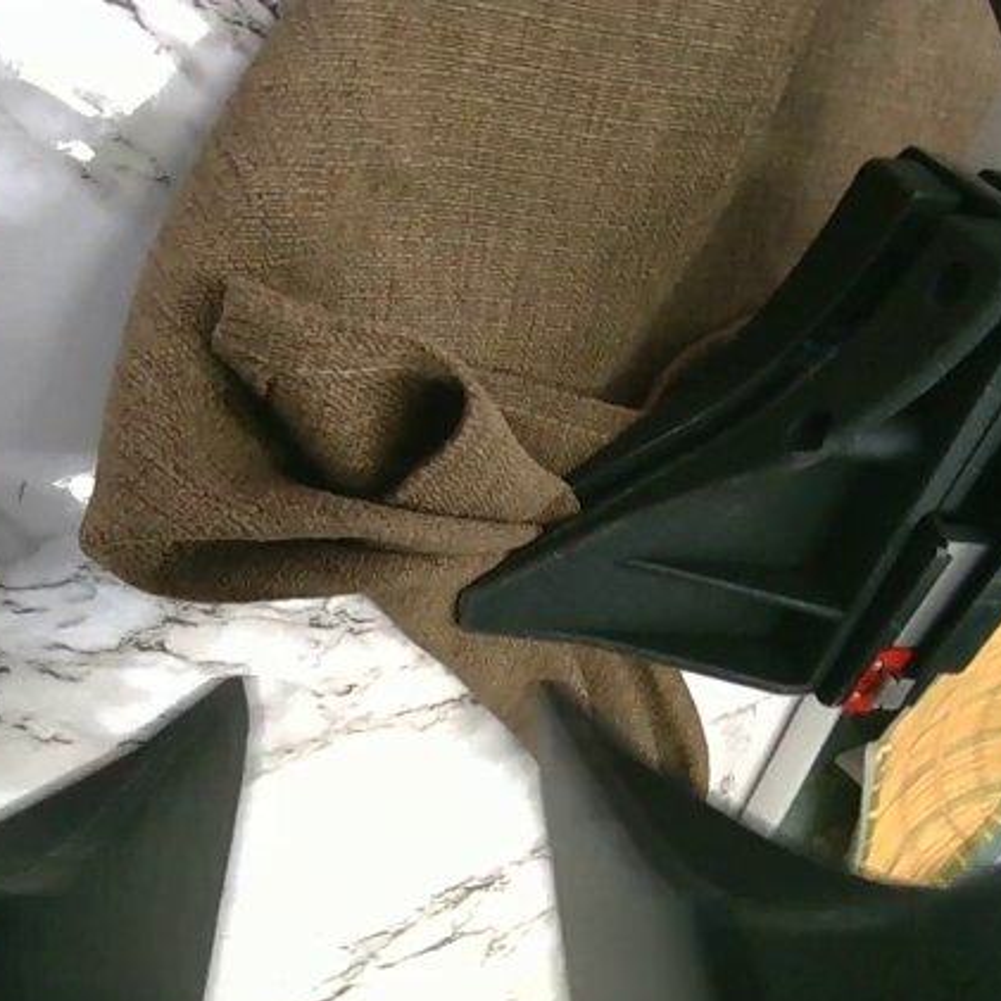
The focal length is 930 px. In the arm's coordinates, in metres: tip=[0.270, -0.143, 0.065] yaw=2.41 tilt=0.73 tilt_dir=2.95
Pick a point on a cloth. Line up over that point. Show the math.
Cloth: pixel (457, 224)
Spot straight below the gripper: (239, 574)
Offset right in the image ≈ 0.049 m
Offset up in the image ≈ 0.062 m
Image right, in the arm's axes = (cos(yaw), sin(yaw)) = (cos(2.41), sin(2.41)) = (-0.744, 0.668)
Image up, in the arm's axes = (-sin(yaw), cos(yaw)) = (-0.668, -0.744)
Move = offset right × image right + offset up × image up = 0.049 × (-0.744, 0.668) + 0.062 × (-0.668, -0.744) = (-0.078, -0.013) m
Goal = tip + move = (0.270, -0.143) + (-0.078, -0.013) = (0.192, -0.156) m
Length of the move = √((-0.078)² + (-0.013)²) = 0.079 m
Already lined up (within 0.02 m)? 0.079 ≥ 0.02, so no
